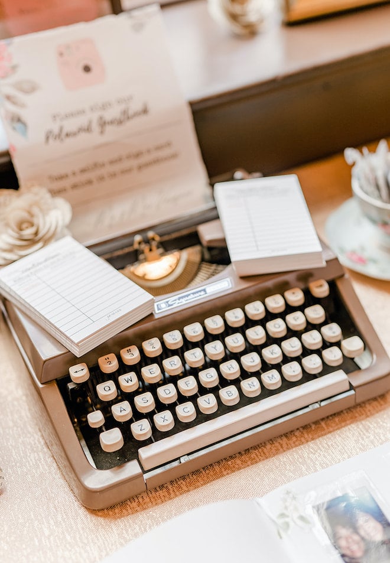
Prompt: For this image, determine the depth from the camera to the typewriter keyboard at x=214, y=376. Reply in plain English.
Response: The camera is separated from the typewriter keyboard at x=214, y=376 by 74.5 cm.

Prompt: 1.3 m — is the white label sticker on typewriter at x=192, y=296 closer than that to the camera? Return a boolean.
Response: True

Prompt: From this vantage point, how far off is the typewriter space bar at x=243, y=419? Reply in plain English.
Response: The estimated depth of the typewriter space bar at x=243, y=419 from the camera is 73.4 cm.

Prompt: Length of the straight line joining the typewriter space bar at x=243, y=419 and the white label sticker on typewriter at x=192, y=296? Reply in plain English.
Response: Measured in 3D, the distance from the typewriter space bar at x=243, y=419 to the white label sticker on typewriter at x=192, y=296 is 11.4 cm.

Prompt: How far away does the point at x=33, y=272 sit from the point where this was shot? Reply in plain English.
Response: The distance between the lens and the point at x=33, y=272 is 77.5 cm.

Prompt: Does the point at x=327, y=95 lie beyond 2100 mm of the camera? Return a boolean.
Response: False

